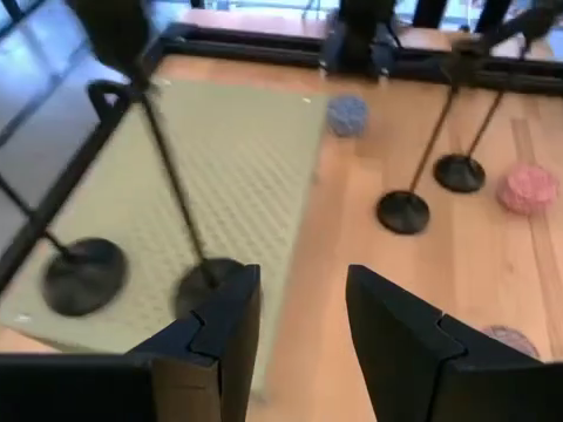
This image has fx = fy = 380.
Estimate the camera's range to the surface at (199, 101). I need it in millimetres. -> 442 millimetres.
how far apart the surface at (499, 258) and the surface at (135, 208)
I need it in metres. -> 0.428 metres.
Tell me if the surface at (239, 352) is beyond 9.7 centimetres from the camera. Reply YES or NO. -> NO.
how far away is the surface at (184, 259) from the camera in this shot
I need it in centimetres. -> 31.8 centimetres.
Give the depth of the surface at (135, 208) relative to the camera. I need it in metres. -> 0.350 metres.
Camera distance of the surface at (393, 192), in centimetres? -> 52.4 centimetres.
